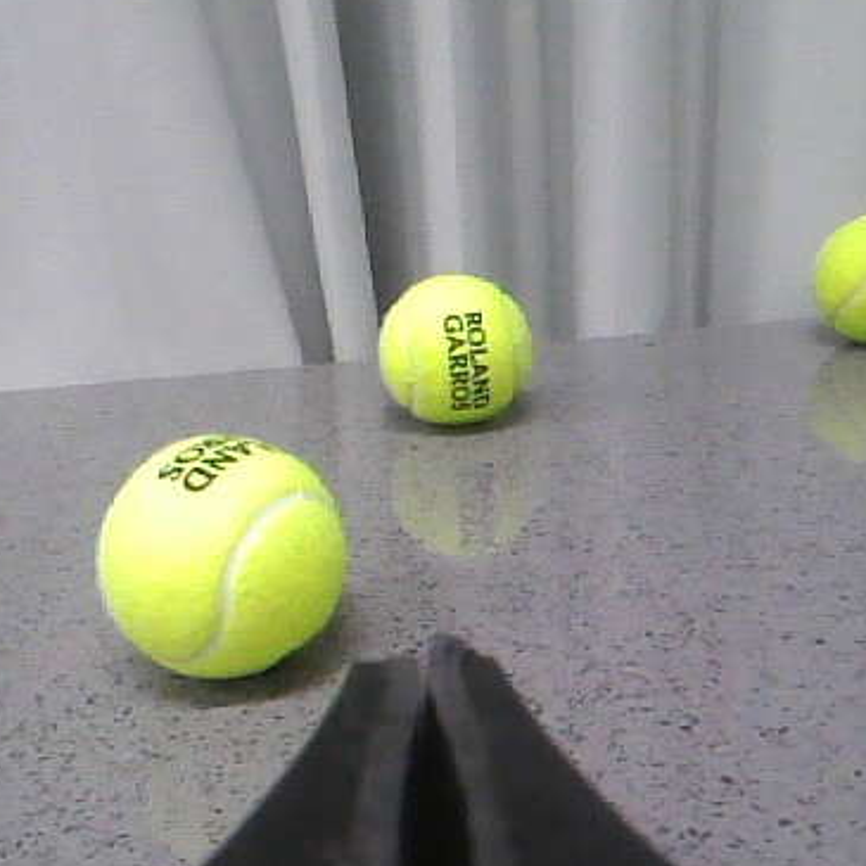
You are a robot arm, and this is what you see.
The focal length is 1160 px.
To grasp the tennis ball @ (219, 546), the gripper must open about 0.07 m.
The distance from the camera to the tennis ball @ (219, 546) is 0.30 m.
